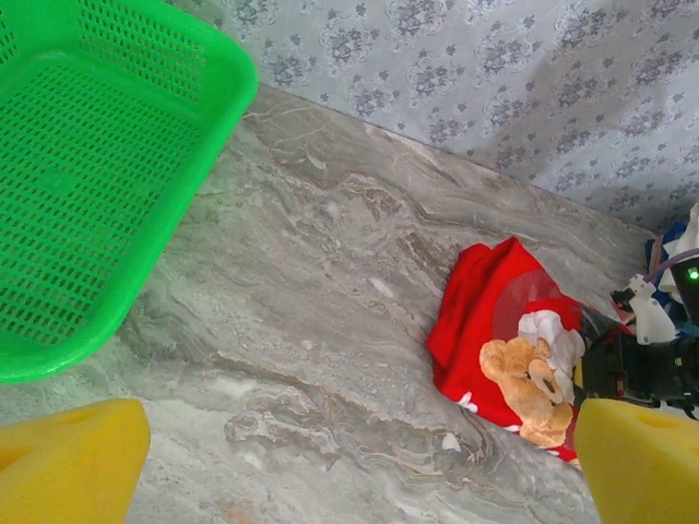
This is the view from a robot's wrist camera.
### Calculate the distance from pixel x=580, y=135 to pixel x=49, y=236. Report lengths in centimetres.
~64.9 centimetres

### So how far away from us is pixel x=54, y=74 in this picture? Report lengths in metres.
~0.451 metres

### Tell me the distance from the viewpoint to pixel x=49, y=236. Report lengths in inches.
~14.9 inches

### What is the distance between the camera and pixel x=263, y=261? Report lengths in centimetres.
~45.1 centimetres

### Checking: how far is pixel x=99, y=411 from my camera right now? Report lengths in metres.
~0.082 metres

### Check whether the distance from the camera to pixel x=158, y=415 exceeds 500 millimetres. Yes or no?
no

